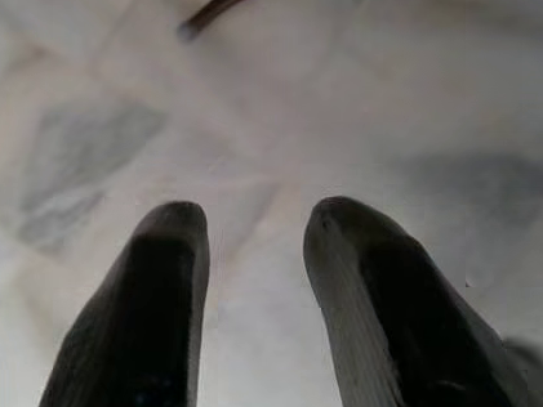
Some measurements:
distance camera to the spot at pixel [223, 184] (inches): 27.8
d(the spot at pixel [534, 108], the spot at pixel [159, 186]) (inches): 21.5
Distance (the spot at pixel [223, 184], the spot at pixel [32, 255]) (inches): 11.6
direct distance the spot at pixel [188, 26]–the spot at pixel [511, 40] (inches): 19.0
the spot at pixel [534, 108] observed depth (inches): 31.1
